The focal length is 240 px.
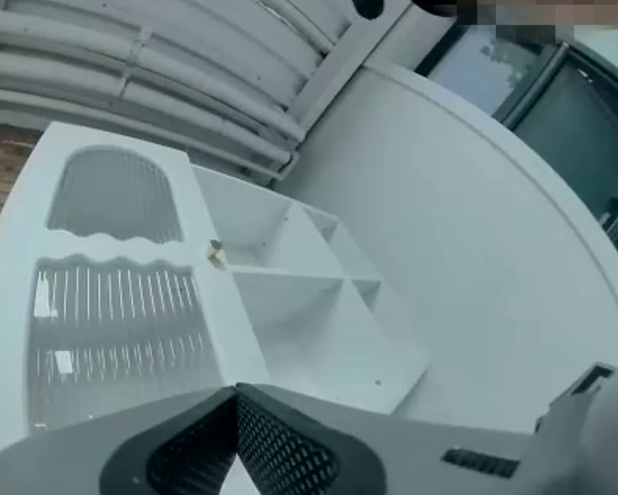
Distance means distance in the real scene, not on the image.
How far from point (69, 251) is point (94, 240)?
3.3 cm

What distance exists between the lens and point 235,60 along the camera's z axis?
46.15 inches

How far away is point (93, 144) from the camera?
291 millimetres

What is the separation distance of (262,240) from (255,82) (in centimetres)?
115.9

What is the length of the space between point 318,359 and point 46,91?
1.407 metres

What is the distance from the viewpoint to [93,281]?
0.179 meters

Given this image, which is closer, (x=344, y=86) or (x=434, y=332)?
(x=434, y=332)

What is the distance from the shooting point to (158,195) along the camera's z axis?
338 mm

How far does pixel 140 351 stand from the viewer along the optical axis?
0.175 metres

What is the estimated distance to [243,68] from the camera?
123.3 cm

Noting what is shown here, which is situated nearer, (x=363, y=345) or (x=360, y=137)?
(x=363, y=345)

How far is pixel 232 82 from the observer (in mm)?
1258

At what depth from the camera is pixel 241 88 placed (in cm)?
132.2

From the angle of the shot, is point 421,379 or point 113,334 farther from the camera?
point 421,379

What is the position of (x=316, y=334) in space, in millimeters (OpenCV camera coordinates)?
(30, 250, 671)

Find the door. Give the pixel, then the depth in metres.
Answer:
(116, 323), 0.174 metres

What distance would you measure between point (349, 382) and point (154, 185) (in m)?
0.655

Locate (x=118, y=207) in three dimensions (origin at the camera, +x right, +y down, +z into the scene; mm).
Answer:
(-266, -64, 264)
